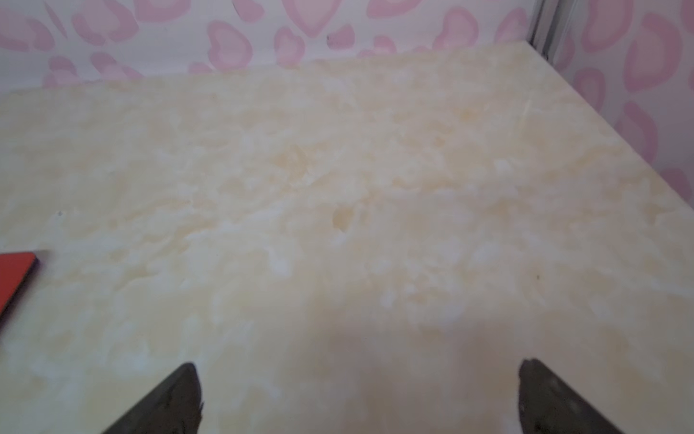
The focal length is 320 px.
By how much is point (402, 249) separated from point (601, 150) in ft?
0.62

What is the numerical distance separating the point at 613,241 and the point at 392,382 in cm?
16.6

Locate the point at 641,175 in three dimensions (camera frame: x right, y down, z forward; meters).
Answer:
(0.223, -0.029, 0.233)

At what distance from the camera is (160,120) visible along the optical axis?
33.3 cm

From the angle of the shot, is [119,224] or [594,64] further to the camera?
[594,64]

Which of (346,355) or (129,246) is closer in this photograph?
(346,355)

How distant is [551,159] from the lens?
25.1 centimetres

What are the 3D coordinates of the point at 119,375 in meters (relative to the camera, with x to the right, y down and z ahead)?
(-0.120, 0.078, 0.179)

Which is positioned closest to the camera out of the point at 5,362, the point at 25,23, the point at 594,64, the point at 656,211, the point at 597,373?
the point at 597,373

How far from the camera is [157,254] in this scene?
22.7cm

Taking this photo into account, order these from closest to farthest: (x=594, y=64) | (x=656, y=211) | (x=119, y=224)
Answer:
(x=656, y=211) < (x=119, y=224) < (x=594, y=64)

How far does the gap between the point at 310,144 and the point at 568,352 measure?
0.23 metres

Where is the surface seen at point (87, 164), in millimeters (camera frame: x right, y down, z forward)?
(-234, -45, 297)

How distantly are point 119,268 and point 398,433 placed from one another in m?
0.20

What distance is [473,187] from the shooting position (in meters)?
0.24

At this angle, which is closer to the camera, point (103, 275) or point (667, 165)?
point (103, 275)

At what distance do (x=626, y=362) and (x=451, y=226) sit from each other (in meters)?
0.11

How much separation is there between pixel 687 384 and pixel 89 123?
500 mm

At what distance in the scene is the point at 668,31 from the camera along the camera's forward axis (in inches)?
10.30

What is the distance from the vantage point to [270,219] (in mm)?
238

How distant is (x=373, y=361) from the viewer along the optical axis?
17.2cm

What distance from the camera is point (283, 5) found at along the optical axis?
0.38 m

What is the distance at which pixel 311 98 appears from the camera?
337 millimetres
